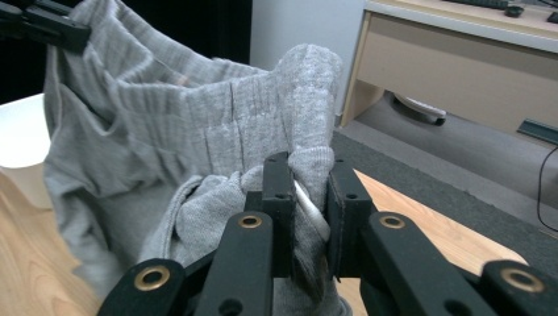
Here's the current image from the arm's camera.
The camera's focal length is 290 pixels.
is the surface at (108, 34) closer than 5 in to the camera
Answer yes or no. No
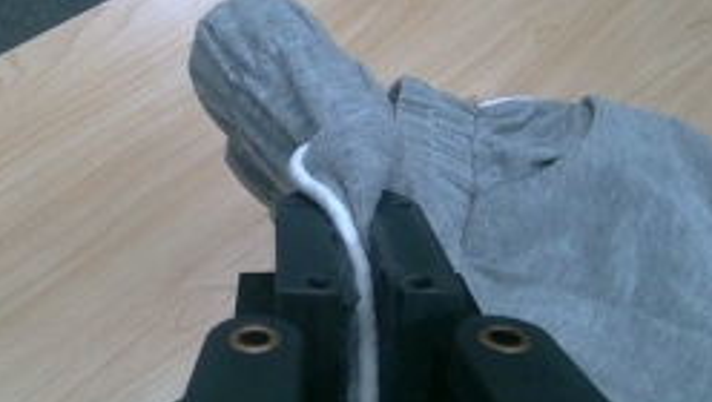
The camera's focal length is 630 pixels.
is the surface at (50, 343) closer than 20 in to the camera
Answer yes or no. Yes
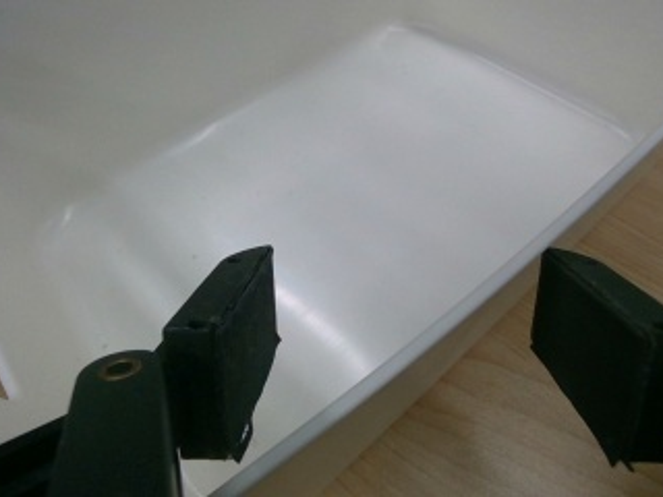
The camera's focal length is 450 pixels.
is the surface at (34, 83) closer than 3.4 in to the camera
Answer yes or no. No
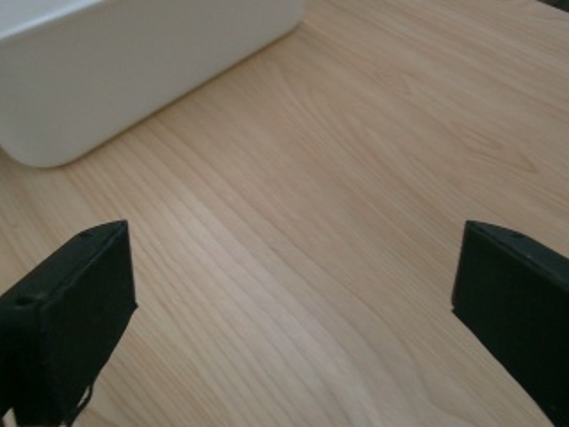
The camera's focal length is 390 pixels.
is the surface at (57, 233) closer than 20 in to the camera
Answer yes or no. Yes
